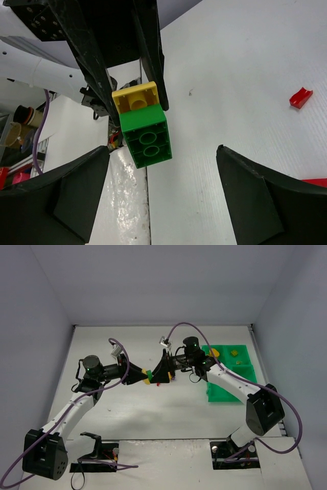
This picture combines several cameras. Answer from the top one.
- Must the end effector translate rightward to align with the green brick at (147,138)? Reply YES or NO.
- NO.
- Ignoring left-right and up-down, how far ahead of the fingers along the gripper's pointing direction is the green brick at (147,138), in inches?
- 0.4 in from the fingertips.
